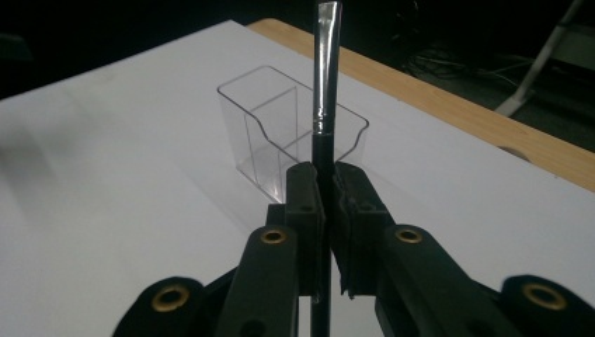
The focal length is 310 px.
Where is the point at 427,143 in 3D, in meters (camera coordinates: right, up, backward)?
(0.158, 0.029, -0.369)

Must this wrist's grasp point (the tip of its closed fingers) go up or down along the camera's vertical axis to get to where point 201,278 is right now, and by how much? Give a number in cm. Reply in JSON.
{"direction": "down", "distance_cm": 8.8}

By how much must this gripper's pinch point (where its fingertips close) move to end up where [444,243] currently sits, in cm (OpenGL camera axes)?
(12.6, -6.3, -16.7)

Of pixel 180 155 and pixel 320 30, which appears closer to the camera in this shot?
pixel 320 30

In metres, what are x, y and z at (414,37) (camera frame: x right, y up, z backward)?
(0.720, 0.801, -1.856)

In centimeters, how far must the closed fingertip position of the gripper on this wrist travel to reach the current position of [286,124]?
19.2

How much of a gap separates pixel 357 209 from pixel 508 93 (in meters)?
2.029

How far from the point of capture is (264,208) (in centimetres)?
31.0

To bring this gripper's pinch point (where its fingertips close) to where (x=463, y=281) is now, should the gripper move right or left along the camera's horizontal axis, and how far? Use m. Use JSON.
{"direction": "right", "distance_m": 0.020}

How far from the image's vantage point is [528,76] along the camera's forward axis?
1.404 m

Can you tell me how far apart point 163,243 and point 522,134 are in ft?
1.513

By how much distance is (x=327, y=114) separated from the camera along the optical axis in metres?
0.088

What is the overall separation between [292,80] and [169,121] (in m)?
0.210

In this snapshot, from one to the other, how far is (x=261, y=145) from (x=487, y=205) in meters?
0.235

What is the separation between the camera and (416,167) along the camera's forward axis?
34.3 cm

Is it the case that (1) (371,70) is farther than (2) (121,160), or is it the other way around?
(1) (371,70)

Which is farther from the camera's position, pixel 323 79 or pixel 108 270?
pixel 108 270

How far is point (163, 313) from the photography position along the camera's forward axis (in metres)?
0.049

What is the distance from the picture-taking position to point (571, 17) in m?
1.195

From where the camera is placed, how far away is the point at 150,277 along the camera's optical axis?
262mm

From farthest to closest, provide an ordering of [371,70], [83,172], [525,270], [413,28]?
[413,28] → [371,70] → [83,172] → [525,270]

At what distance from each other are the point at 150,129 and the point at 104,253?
175mm

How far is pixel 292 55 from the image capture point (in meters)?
0.529

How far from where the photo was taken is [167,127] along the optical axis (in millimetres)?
400

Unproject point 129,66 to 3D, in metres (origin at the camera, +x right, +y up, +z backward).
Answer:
(-0.280, 0.170, -0.509)

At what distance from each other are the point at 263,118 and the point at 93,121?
281mm

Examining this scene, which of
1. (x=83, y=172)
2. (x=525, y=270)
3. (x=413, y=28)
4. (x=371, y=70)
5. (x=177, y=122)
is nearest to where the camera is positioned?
(x=525, y=270)
